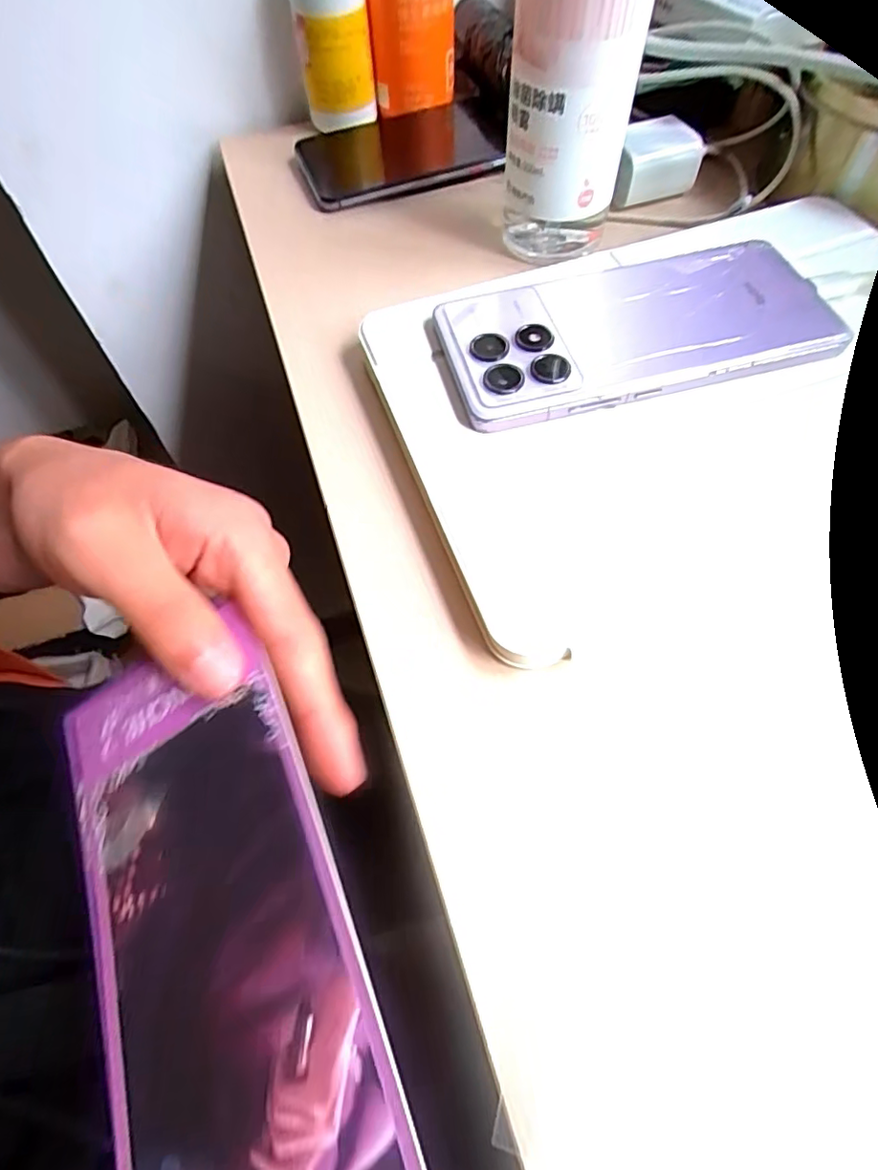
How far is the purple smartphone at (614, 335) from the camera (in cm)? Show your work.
Edge pixels: (449, 372), (819, 292)
Actual size across the view ≈ 15.7 cm
Apparent size = √((819 - 449)² + (372 - 292)²) = 379 px
Focal length ≈ 560 px
Depth = focal length × actual size / apparent size = 560 × 15.7 / 379 = 23.2 cm
